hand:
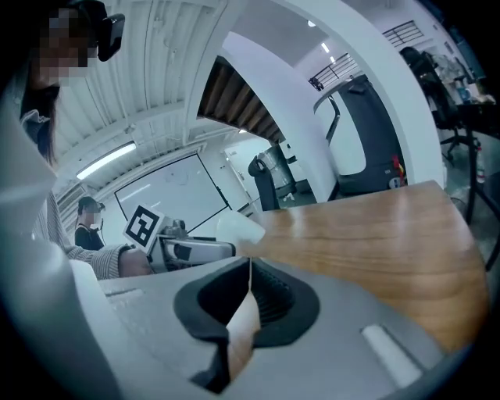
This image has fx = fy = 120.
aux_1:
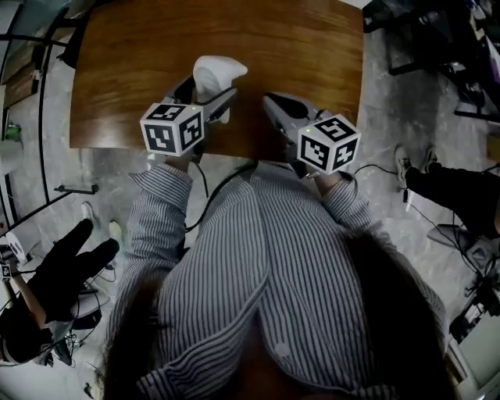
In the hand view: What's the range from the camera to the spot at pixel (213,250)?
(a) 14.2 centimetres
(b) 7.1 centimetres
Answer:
a
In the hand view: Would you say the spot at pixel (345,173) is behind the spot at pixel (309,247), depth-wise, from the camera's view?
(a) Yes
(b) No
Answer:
a
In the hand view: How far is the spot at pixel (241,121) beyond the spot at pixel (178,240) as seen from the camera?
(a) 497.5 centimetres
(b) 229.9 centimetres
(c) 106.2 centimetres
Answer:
b
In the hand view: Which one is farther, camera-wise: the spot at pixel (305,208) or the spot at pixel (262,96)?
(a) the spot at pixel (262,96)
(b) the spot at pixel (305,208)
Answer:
a
